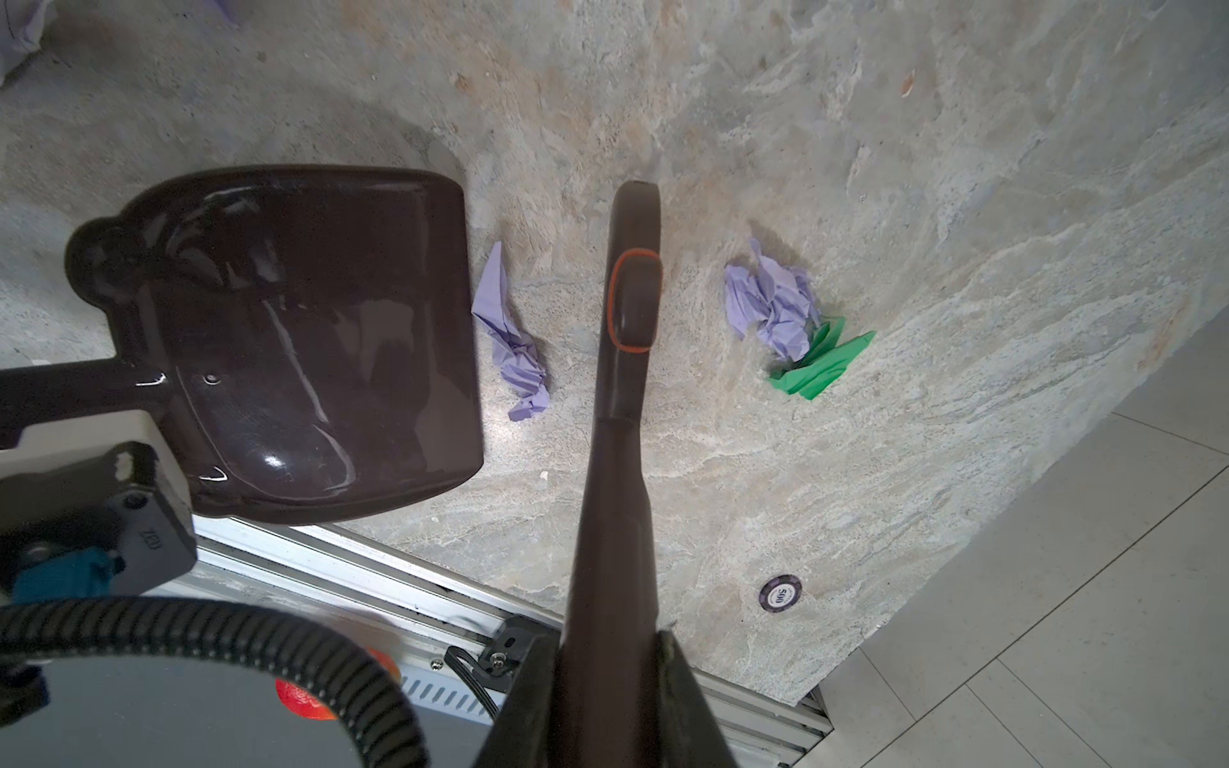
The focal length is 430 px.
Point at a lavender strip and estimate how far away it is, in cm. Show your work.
Pixel: (509, 333)
Edges: (484, 269), (535, 414)
Apparent size = √((535 - 484)² + (414 - 269)²) = 154 px
Actual size ≈ 8.9 cm
Distance from the camera = focal length × actual size / apparent size = 430 × 8.9 / 154 = 24.9 cm
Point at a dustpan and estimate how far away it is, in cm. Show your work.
Pixel: (299, 333)
Edges: (239, 166), (243, 516)
Apparent size = √((243 - 239)² + (516 - 166)²) = 350 px
Actual size ≈ 17.6 cm
Distance from the camera = focal length × actual size / apparent size = 430 × 17.6 / 350 = 21.6 cm
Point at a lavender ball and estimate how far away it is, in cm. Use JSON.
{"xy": [772, 312], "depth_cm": 26.1}
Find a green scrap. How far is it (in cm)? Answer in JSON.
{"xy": [821, 362], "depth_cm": 27.5}
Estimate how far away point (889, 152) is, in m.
0.25
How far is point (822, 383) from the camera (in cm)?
28.5
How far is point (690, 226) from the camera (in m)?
0.25
